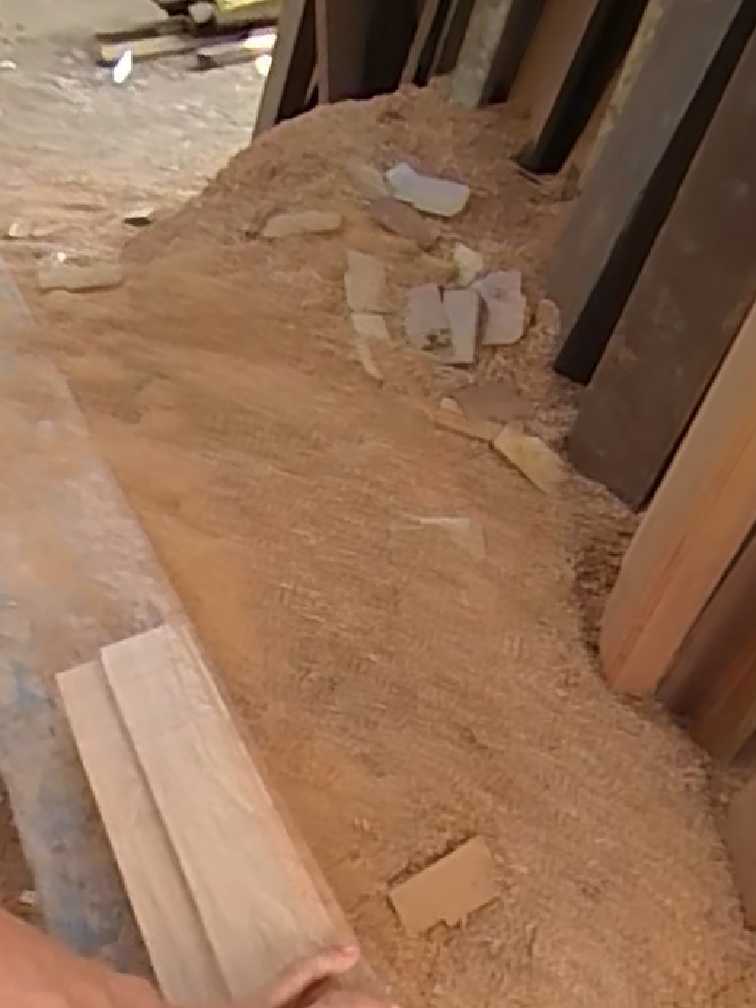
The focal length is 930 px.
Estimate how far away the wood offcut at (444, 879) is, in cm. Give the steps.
Edge pixels: (399, 922), (495, 860)
Physical size ≈ 10.7 cm
Size in the image = √((495 − 399)² + (922 − 860)²) = 114 px
Distance from the camera = focal length × physical size / size in the image = 930 × 10.7 / 114 = 87.3 cm
